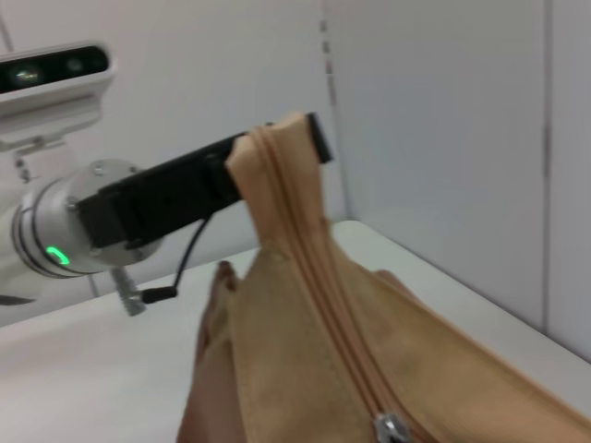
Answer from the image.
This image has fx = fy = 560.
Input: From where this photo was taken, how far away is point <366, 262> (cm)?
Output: 75.3 cm
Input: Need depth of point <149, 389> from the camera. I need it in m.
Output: 0.578 m
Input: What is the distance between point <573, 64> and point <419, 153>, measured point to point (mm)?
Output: 240 mm
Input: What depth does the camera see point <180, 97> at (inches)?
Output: 29.5 in
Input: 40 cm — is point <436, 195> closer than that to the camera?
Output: no
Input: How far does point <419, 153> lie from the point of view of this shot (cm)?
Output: 63.2 cm
